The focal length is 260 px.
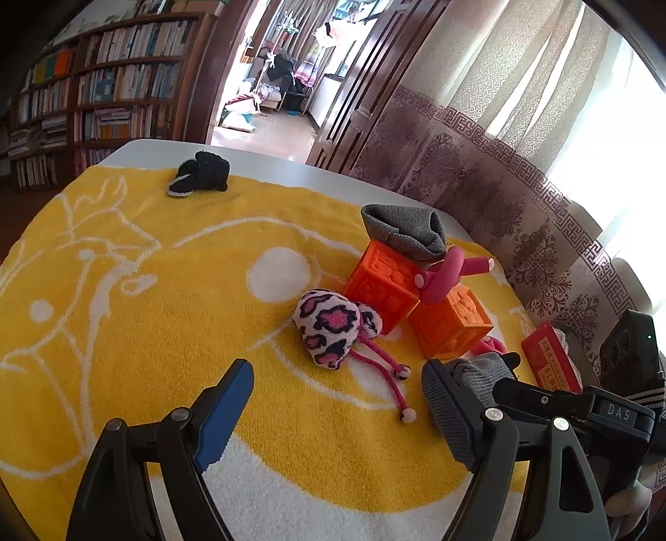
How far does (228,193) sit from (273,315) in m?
0.184

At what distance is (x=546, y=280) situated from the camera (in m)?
0.432

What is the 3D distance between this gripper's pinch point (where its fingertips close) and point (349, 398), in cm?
5.3

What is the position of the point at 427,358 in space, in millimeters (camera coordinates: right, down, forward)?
(83, 61, 221)

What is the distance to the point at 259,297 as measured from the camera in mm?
196

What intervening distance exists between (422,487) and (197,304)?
0.209m

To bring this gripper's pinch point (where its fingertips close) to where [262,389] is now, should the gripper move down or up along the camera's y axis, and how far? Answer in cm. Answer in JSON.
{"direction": "down", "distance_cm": 2.6}

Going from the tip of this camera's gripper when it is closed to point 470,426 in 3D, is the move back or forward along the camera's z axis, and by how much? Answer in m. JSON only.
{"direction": "back", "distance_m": 0.065}

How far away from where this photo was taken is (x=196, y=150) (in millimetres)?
345

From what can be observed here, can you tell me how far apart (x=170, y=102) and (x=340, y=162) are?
99.2cm

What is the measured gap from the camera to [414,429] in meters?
0.167

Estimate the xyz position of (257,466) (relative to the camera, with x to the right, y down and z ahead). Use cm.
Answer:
(-4.4, 9.7, 11.4)

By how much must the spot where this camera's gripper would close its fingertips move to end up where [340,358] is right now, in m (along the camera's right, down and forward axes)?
(0.003, 0.008, 0.034)

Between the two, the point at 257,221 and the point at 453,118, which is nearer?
the point at 257,221

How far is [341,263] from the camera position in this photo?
267 mm

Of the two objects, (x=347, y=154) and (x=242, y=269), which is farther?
(x=347, y=154)

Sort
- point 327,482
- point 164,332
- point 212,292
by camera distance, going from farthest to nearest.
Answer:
1. point 212,292
2. point 164,332
3. point 327,482

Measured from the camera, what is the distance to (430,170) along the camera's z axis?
53.3cm

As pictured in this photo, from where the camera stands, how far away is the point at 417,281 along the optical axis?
0.196 m

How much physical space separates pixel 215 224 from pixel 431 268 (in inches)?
8.27

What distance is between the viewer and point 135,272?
0.157m

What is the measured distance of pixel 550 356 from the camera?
0.261m

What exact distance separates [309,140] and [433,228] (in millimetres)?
3226

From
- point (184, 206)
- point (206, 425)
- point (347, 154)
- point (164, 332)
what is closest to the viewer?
point (206, 425)

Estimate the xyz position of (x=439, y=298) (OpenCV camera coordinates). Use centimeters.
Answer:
(8.0, 0.4, 18.8)

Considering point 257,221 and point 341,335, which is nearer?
point 341,335

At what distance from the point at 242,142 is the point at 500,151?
2.496 meters
